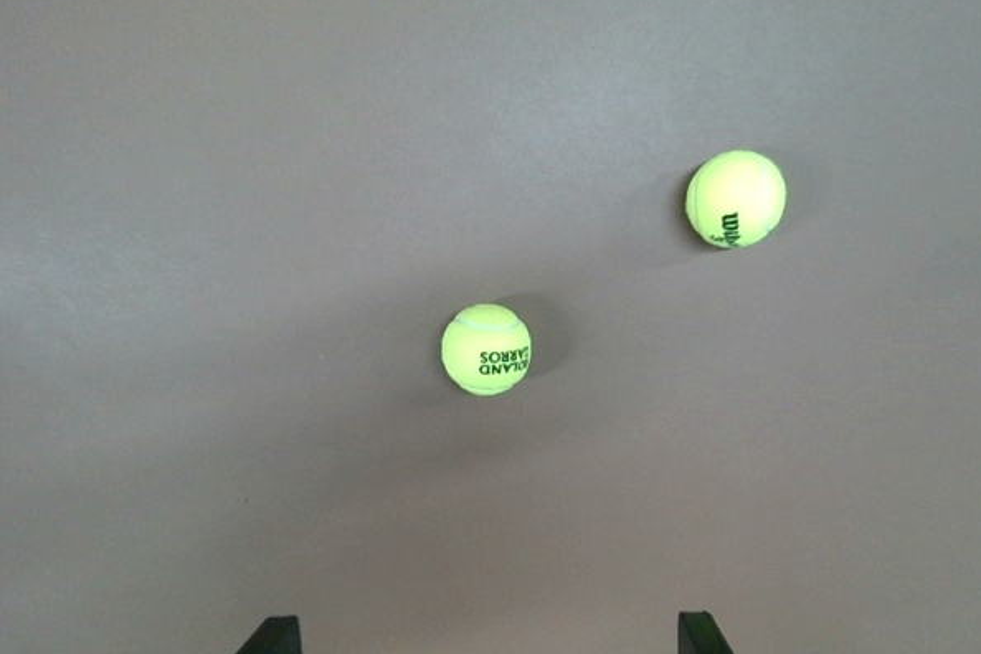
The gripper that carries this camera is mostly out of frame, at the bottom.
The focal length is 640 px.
Q: fingertip offset to the yellow-green tennis ball at pixel x=735, y=195 in gripper frame?
0.151 m to the right, then 0.161 m up, then 0.287 m forward.
